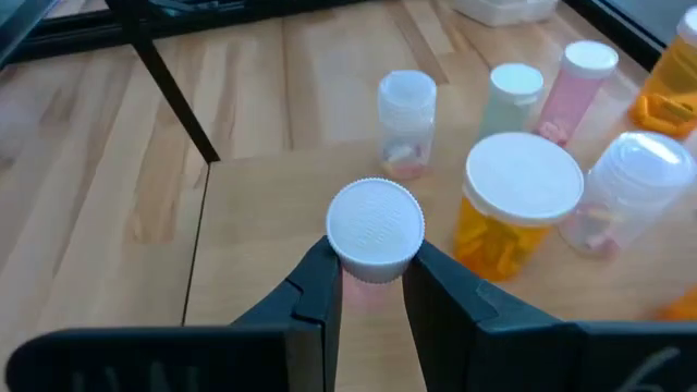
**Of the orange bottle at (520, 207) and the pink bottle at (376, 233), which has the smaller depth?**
Pretty sure it's the pink bottle.

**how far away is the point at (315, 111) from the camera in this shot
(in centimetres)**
33.0 cm from the camera.

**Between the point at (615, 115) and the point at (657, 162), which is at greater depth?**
Farther: the point at (615, 115)

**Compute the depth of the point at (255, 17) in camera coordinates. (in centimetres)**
Maybe 45.1 cm.

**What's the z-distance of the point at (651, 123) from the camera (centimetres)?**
Around 22.1 cm.

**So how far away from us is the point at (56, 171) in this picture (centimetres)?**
About 31.4 cm from the camera.

